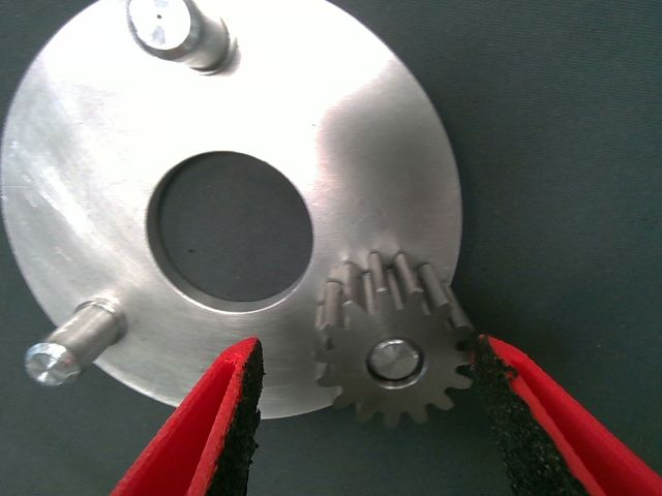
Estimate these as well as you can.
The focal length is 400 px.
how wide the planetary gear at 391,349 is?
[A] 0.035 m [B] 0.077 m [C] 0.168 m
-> [A]
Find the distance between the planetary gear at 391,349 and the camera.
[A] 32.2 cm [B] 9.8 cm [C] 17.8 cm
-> [B]
